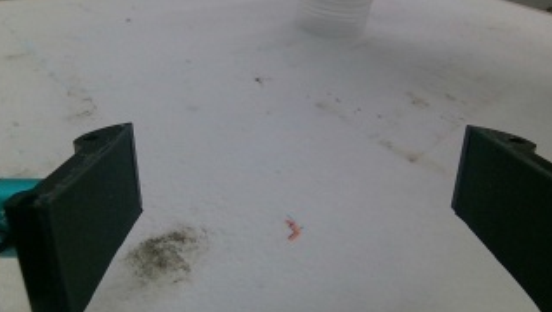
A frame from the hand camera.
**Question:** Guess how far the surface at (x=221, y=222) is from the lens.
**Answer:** 0.165 m

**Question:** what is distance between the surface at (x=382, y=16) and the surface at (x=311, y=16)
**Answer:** 0.132 m

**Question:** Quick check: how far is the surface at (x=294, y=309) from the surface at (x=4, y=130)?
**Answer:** 0.175 m

